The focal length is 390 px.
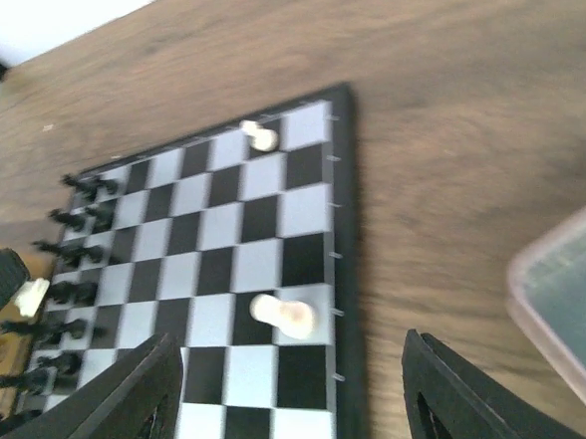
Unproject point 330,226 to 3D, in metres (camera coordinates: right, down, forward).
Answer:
(0.022, 0.004, 0.227)

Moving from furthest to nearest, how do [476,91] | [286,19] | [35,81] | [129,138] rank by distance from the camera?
[35,81] → [129,138] → [286,19] → [476,91]

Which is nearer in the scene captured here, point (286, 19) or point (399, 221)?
point (399, 221)

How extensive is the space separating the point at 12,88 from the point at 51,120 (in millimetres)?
197

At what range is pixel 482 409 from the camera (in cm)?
6.0

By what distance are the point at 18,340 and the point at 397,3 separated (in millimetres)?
430

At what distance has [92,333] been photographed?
28.5 centimetres

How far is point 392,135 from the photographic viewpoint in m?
0.25

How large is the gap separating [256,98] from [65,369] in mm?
255

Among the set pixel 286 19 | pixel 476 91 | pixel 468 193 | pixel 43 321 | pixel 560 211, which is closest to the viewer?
pixel 560 211

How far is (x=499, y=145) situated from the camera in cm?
21.6

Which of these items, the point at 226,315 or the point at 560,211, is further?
the point at 226,315

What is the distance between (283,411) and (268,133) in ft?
0.57

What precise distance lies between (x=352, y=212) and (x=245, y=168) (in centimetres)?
9.1

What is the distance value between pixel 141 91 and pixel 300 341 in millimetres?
339

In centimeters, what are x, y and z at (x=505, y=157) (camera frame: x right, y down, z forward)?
(11.6, -3.4, 21.2)

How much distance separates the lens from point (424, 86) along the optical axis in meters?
0.25

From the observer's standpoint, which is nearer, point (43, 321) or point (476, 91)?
point (476, 91)

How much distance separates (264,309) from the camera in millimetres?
181

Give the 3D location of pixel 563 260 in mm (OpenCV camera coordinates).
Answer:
(124, 19, 178)

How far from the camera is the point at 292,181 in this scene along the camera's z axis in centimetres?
25.2

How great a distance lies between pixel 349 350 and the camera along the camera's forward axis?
195mm

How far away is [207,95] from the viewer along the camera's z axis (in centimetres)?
35.7
